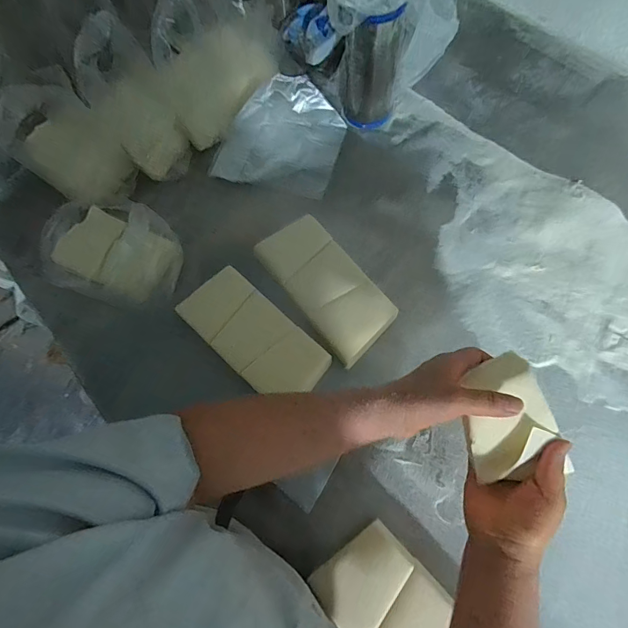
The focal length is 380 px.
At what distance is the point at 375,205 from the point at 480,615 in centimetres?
53.9

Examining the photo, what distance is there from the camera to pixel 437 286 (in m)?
0.59

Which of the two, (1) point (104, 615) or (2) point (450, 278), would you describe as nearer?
(1) point (104, 615)

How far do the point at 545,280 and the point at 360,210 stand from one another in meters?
0.31

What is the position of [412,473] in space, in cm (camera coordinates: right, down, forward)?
(12.9, 20.8, 50.8)

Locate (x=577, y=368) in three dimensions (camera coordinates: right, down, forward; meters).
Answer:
(0.372, 0.076, 0.542)

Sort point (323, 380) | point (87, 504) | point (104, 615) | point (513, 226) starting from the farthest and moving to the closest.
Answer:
point (513, 226) → point (323, 380) → point (87, 504) → point (104, 615)

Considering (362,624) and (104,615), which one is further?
(362,624)

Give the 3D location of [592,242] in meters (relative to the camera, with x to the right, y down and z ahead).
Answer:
(0.427, -0.110, 0.582)

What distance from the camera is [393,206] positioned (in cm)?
64.0

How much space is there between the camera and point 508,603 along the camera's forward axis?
317mm

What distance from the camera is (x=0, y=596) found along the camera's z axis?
0.478 feet

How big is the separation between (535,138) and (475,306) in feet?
0.98

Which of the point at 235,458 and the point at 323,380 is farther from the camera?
the point at 323,380

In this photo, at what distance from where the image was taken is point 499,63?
570 mm

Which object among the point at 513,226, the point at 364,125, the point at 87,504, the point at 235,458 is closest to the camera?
the point at 87,504

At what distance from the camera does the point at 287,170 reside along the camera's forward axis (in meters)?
0.67

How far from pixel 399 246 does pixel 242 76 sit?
417mm

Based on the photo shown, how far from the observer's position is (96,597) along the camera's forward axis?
0.18 metres

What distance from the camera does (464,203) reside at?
0.63 meters

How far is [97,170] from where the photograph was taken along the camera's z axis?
61.3 cm

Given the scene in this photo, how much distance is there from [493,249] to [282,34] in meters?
0.58

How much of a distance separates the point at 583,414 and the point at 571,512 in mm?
127
